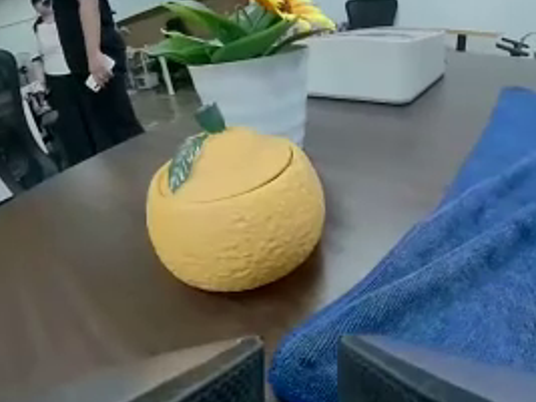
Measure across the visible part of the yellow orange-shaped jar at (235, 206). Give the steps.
True size: about 7.9 cm
Edge pixels: (208, 290), (260, 134)
Apparent size = sqrt((260 - 208)^2 + (290 - 134)^2) = 164 px
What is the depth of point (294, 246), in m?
0.140
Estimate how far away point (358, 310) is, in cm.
13.0
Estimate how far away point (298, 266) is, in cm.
16.6
